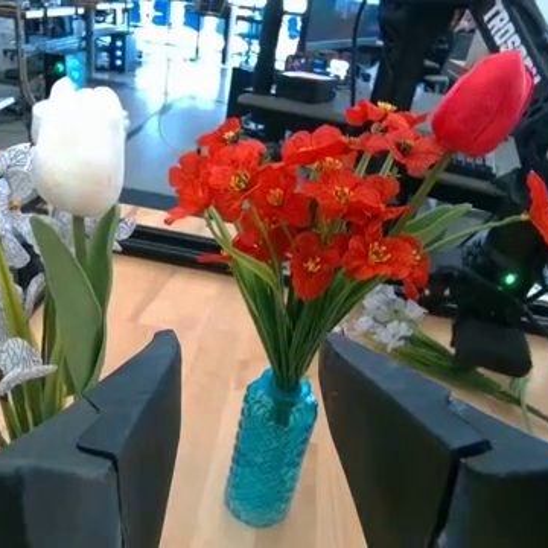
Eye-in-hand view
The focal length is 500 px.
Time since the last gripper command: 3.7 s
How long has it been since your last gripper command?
It has been 3.7 seconds since my last gripper command.
In this image, how far are the gripper's fingertips from the white tulip bud at <79, 145>? Reply in plain English.
approx 10.7 centimeters
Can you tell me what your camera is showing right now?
A textured vase holding a bunch of small flowers stands on a wooden table between two dark gripper fingers, with more artificial-looking flowers on either side and a cluttered workspace behind.
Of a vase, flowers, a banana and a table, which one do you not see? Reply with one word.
Banana
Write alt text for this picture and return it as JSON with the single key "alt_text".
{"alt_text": "Red flowers in a blue vase on a wooden table, framed by two dark gripper fingers"}
